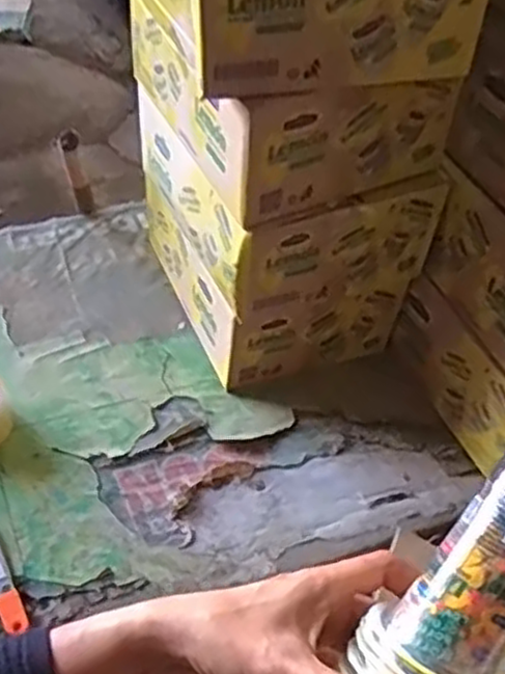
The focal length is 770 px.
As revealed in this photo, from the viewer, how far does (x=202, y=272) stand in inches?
38.71

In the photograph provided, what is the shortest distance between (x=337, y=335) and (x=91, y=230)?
0.437 metres

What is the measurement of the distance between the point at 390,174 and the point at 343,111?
0.356ft

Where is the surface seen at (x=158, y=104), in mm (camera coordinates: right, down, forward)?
(-116, -263, 963)

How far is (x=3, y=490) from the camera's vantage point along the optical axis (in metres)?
0.857

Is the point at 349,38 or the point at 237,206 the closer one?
the point at 349,38

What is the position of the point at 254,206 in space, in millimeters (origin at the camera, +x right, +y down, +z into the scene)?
(-2, -124, 817)

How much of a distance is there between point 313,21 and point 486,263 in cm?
32.5

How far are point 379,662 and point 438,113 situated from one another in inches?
24.90

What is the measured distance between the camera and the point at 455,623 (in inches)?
13.07

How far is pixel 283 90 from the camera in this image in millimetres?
748

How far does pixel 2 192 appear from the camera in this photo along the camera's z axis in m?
2.502

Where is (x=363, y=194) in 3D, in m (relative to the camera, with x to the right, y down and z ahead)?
(0.112, -0.141, 0.874)

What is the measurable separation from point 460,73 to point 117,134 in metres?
2.130

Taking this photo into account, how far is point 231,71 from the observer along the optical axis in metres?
0.730

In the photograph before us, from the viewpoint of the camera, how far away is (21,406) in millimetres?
934

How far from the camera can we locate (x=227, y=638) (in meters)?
0.350

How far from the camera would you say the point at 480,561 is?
333mm

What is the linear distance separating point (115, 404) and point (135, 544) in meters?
0.209
